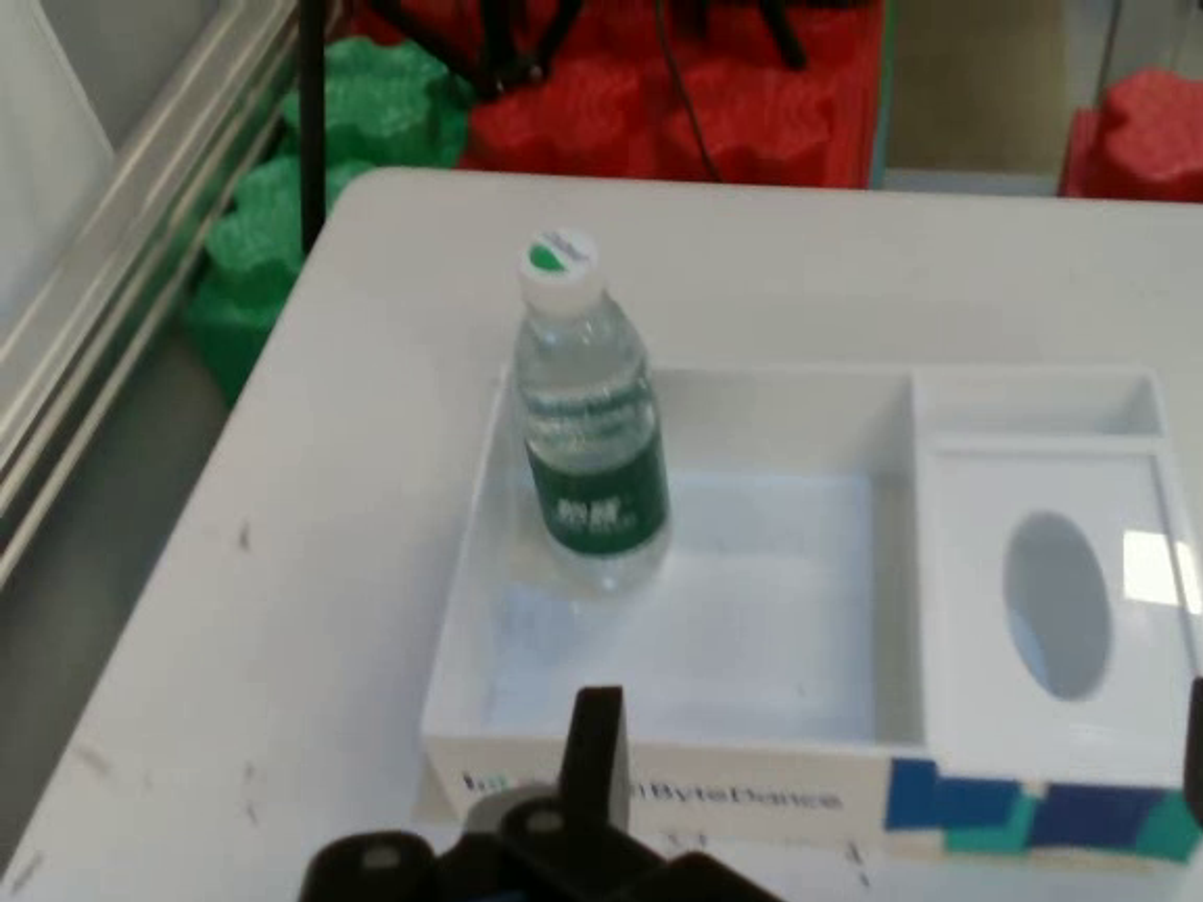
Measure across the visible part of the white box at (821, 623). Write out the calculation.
Physical size: about 21.2 cm
Opposite edges: (814, 837), (831, 368)
Apparent size = sqrt((831 - 814)^2 + (837 - 368)^2) = 469 px
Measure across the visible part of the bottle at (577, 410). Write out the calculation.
Physical size: about 5.6 cm
Opposite edges: (520, 419), (655, 400)
Apparent size = sqrt((655 - 520)^2 + (419 - 400)^2) = 136 px
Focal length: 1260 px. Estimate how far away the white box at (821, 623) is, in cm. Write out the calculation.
Distance = focal length * physical size / apparent size = 1260 * 21.2 / 469 = 57.0 cm
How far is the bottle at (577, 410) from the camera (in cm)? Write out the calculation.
Distance = focal length * physical size / apparent size = 1260 * 5.6 / 136 = 51.9 cm
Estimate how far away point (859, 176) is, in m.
1.015
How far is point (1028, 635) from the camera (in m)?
0.506
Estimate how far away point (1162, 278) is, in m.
0.715
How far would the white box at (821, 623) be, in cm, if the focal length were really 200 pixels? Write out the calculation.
Distance = focal length * physical size / apparent size = 200 * 21.2 / 469 = 9.0 cm
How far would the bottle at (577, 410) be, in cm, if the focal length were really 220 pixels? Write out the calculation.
Distance = focal length * physical size / apparent size = 220 * 5.6 / 136 = 9.1 cm
